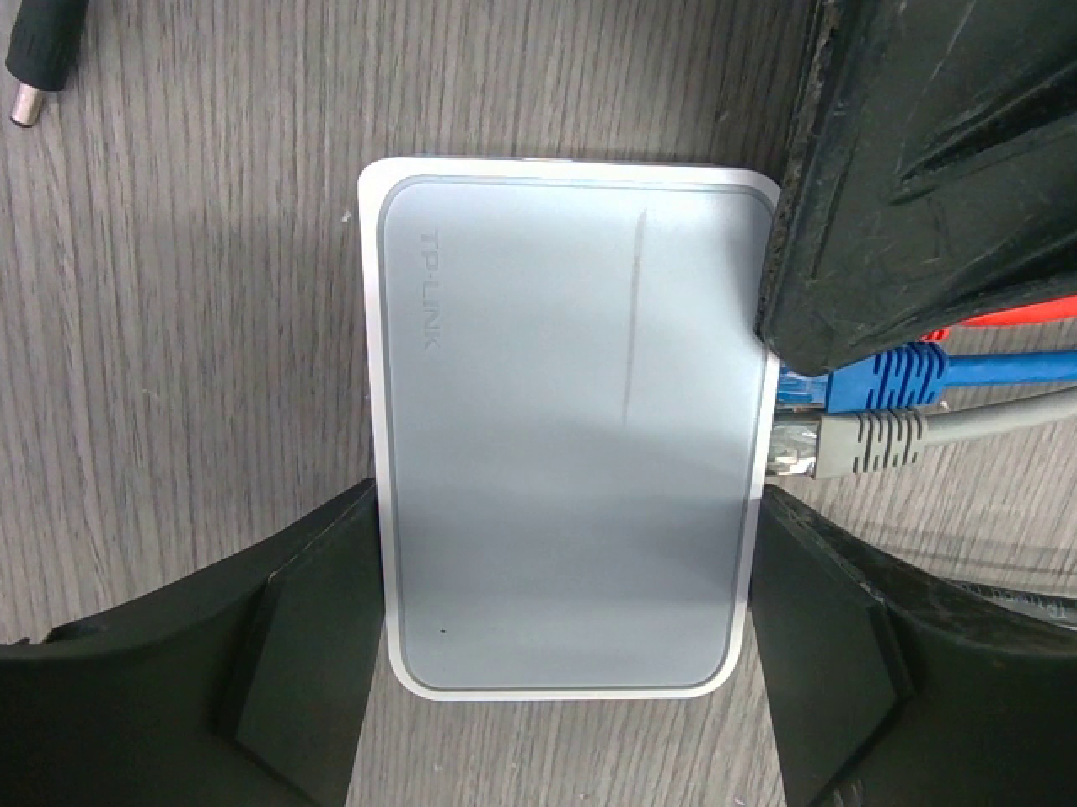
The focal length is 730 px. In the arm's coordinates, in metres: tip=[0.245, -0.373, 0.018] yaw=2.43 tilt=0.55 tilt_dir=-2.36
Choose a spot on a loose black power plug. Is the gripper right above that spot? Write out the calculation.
Loose black power plug: at (41, 58)
Spot straight below the gripper: (562, 493)
Gap right in the image ≈ -0.082 m
Gap up in the image ≈ 0.081 m
Image right, in the arm's axes = (cos(yaw), sin(yaw)) = (cos(2.43), sin(2.43)) = (-0.757, 0.653)
Image up, in the arm's axes = (-sin(yaw), cos(yaw)) = (-0.653, -0.757)
Move = gap right * image right + gap up * image up = -0.082 * (-0.757, 0.653) + 0.081 * (-0.653, -0.757) = (0.009, -0.115) m
Target = tip + move = (0.245, -0.373) + (0.009, -0.115) = (0.254, -0.488) m
Length of the move = sqrt(0.009^2 + (-0.115)^2) = 0.115 m
Lined up (within 0.02 m)? 0.115 >= 0.02, so no
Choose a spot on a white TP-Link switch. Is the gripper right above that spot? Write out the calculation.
White TP-Link switch: at (563, 420)
Spot straight below the gripper: (562, 493)
Gap right in the image ≈ 0.000 m
Gap up in the image ≈ 0.023 m
Image right, in the arm's axes = (cos(yaw), sin(yaw)) = (cos(2.43), sin(2.43)) = (-0.757, 0.653)
Image up, in the arm's axes = (-sin(yaw), cos(yaw)) = (-0.653, -0.757)
Move = gap right * image right + gap up * image up = 0.000 * (-0.757, 0.653) + 0.023 * (-0.653, -0.757) = (-0.015, -0.017) m
Target = tip + move = (0.245, -0.373) + (-0.015, -0.017) = (0.230, -0.390) m
Length of the move = sqrt((-0.015)^2 + (-0.017)^2) = 0.023 m
Lined up (within 0.02 m)? 0.023 >= 0.02, so no
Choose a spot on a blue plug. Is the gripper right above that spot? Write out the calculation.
Blue plug: at (875, 379)
Spot straight below the gripper: (562, 493)
Gap right in the image ≈ 0.057 m
Gap up in the image ≈ 0.028 m
Image right, in the arm's axes = (cos(yaw), sin(yaw)) = (cos(2.43), sin(2.43)) = (-0.757, 0.653)
Image up, in the arm's axes = (-sin(yaw), cos(yaw)) = (-0.653, -0.757)
Move = gap right * image right + gap up * image up = 0.057 * (-0.757, 0.653) + 0.028 * (-0.653, -0.757) = (-0.061, 0.016) m
Target = tip + move = (0.245, -0.373) + (-0.061, 0.016) = (0.184, -0.357) m
Length of the move = sqrt((-0.061)^2 + 0.016^2) = 0.063 m
Lined up (within 0.02 m)? 0.063 >= 0.02, so no
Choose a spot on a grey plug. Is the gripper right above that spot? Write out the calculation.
Grey plug: at (858, 440)
Spot straight below the gripper: (562, 493)
Gap right in the image ≈ 0.056 m
Gap up in the image ≈ 0.015 m
Image right, in the arm's axes = (cos(yaw), sin(yaw)) = (cos(2.43), sin(2.43)) = (-0.757, 0.653)
Image up, in the arm's axes = (-sin(yaw), cos(yaw)) = (-0.653, -0.757)
Move = gap right * image right + gap up * image up = 0.056 * (-0.757, 0.653) + 0.015 * (-0.653, -0.757) = (-0.052, 0.025) m
Target = tip + move = (0.245, -0.373) + (-0.052, 0.025) = (0.193, -0.348) m
Length of the move = sqrt((-0.052)^2 + 0.025^2) = 0.058 m
Lined up (within 0.02 m)? 0.058 >= 0.02, so no
